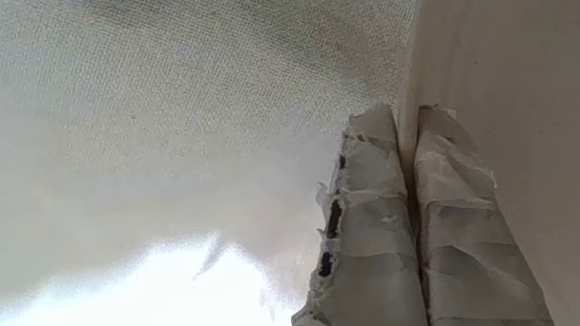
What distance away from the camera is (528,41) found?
15.8cm

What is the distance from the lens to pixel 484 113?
0.158 meters

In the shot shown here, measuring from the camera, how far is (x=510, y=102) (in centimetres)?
16.0

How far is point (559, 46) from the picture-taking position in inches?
6.31
